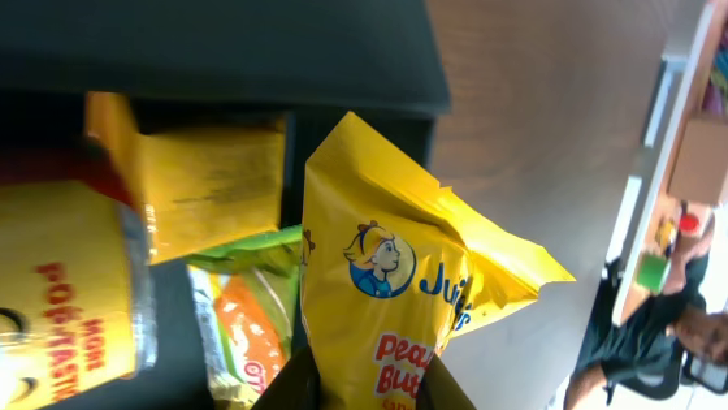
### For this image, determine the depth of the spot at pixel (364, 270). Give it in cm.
7.9

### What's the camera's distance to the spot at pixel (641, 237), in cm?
107.0

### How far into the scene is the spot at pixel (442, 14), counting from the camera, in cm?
26.2

